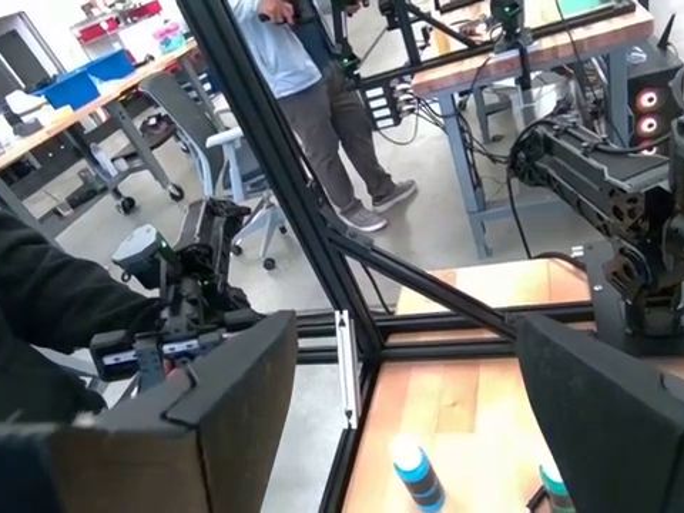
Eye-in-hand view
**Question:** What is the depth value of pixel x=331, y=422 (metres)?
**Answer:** 0.62

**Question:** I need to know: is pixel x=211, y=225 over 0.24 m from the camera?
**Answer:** yes

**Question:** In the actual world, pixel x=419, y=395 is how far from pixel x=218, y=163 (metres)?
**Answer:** 2.08

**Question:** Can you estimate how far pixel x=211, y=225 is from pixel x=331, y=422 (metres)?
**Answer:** 0.31

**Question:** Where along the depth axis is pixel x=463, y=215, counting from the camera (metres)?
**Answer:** 2.28

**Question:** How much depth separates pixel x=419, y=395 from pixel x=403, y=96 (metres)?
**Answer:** 1.21

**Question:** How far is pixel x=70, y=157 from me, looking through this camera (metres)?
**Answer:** 3.69

